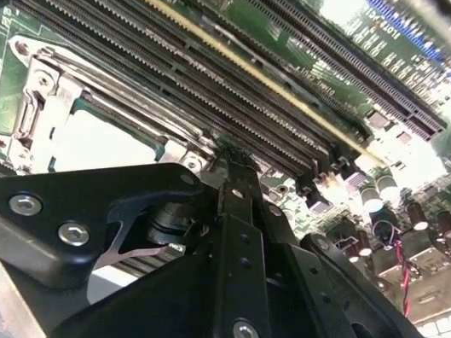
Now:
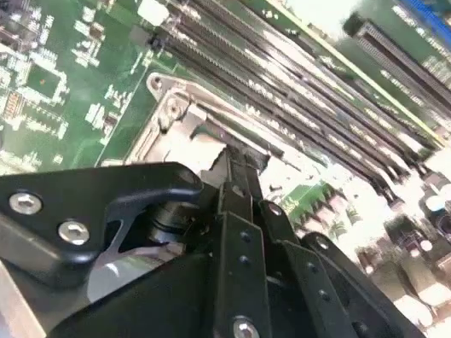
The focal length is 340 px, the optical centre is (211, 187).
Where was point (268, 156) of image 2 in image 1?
[165, 139]
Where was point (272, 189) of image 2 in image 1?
hidden
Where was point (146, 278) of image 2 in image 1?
on the gripper
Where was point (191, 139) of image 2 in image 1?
[72, 115]
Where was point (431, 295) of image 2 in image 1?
hidden
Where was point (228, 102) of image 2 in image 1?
[107, 73]
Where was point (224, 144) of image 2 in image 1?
[110, 122]
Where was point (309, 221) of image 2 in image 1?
hidden
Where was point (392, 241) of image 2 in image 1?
[331, 243]
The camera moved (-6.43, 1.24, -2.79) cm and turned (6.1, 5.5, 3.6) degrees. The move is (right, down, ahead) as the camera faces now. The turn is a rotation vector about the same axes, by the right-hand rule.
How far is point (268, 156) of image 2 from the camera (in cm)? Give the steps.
Match in image 1: (165, 139)
Lens distortion: small
Corrected for the turn = (165, 139) rotated by (-6.1, -5.5, -3.6) degrees = (130, 179)
Disparity in x = 130 − 268 = -138 px
Pixels from centre = 130 − 211 = -81 px
Depth = (focal length × move right − pixels from centre × move ahead) ÷ disparity = (340 × (-6.43) − (-81) × (-2.79)) ÷ (-138) = (-2186.2 − 225.99) ÷ (-138) = -2412.19 ÷ (-138) = 17.5 cm
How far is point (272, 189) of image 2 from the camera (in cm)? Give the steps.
Match in image 1: hidden, so can't triangulate
Depth ≈ 18.5 cm
